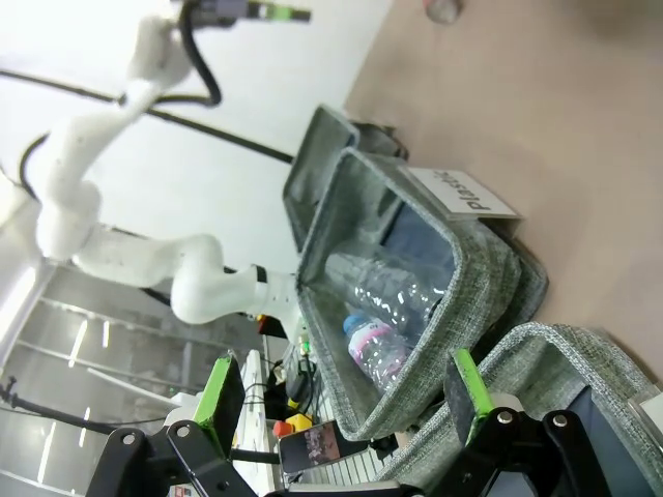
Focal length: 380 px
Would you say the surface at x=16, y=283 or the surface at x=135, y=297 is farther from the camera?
the surface at x=135, y=297
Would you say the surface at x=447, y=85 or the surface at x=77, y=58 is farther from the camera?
the surface at x=77, y=58
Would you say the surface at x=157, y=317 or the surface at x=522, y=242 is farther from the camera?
the surface at x=157, y=317
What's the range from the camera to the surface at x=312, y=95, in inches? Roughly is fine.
43 inches
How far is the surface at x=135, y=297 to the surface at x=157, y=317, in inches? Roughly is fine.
12 inches
